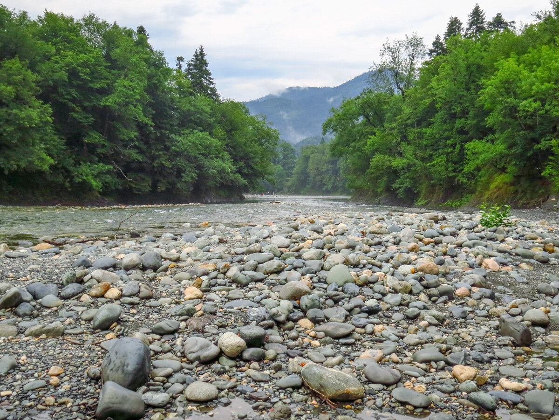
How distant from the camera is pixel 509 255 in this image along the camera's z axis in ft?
17.5

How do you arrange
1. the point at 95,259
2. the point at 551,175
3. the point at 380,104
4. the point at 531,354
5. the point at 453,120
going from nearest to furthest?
the point at 531,354 → the point at 95,259 → the point at 551,175 → the point at 453,120 → the point at 380,104

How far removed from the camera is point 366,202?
3216cm

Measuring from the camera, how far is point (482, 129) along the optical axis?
19703 millimetres

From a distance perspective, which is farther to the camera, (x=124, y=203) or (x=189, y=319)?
(x=124, y=203)

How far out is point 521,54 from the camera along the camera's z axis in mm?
18500

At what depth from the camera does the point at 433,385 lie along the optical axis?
248cm

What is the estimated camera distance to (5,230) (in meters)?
8.45

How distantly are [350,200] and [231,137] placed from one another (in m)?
14.8

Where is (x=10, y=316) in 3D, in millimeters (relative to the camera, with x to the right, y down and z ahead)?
(-2538, 1004, 3311)

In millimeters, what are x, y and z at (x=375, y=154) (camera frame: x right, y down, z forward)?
(7398, -4227, 26938)

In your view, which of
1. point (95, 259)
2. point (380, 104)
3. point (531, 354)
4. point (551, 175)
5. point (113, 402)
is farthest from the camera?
point (380, 104)

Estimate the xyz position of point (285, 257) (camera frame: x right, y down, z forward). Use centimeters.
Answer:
(9, 69, 513)

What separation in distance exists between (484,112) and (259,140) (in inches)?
1070

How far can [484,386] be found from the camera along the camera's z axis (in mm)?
2457

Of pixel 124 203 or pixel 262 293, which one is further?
pixel 124 203

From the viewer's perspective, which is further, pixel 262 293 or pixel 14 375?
pixel 262 293

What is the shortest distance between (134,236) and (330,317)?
5.88m

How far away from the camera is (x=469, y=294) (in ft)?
13.0

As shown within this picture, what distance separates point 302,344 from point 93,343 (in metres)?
1.75

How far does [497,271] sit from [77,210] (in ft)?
53.6

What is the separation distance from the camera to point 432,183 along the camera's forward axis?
910 inches

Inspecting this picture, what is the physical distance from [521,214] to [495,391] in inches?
488
